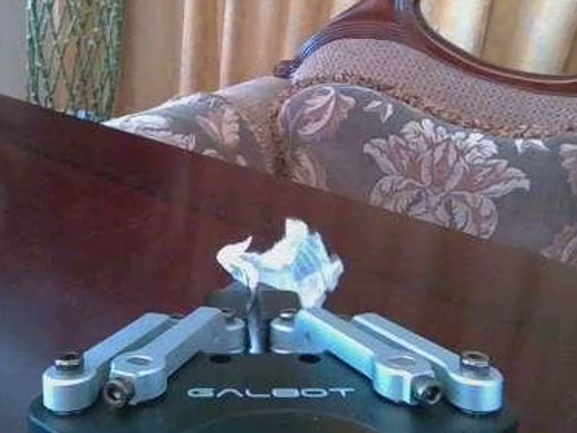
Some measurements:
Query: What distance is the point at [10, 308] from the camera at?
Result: Looking through the camera, the point at [10, 308] is about 0.8ft away.
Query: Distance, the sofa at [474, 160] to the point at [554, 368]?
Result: The distance from the sofa at [474, 160] to the point at [554, 368] is 3.5ft.
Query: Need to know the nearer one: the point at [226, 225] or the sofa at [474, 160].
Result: Checking the point at [226, 225] against the sofa at [474, 160], the one with less depth is the point at [226, 225].
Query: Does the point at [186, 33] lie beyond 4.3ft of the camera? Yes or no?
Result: Yes.
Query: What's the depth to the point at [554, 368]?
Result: The camera sees the point at [554, 368] at a depth of 0.8ft.
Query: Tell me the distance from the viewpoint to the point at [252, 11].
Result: Looking through the camera, the point at [252, 11] is about 7.3ft away.
